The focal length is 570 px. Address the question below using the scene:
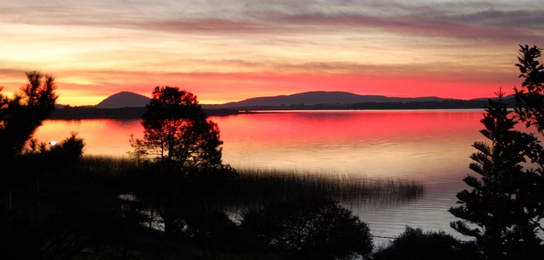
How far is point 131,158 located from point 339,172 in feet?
61.4

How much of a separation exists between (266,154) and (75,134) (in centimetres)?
5869

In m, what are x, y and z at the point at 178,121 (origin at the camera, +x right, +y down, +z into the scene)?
(-5.66, -0.54, 34.75)

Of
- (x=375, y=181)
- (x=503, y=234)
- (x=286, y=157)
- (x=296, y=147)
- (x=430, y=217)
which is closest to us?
(x=503, y=234)

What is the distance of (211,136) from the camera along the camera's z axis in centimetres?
3519

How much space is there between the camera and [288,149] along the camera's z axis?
2958 inches

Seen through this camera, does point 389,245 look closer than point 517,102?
No

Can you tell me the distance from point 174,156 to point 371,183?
15132 mm

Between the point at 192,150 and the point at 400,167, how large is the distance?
1025 inches

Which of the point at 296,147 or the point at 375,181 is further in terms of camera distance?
the point at 296,147

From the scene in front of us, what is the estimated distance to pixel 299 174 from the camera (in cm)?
4488

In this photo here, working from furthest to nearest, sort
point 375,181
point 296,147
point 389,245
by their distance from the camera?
point 296,147, point 375,181, point 389,245

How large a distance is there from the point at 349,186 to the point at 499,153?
21.0 metres

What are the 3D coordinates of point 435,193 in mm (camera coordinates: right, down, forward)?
(11430, 4417, 39938)

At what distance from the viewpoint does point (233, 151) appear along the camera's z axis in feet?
237

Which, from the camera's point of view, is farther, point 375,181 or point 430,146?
point 430,146

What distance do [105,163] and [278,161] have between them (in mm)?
19308

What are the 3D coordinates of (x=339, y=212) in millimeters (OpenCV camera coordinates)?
(2984, 3625, 25156)

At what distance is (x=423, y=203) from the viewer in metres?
36.6

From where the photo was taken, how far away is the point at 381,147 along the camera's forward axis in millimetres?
76875

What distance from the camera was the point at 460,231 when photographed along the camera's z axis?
66.5 ft

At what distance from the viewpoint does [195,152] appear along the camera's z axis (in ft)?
114

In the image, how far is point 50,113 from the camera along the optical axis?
28.6 ft
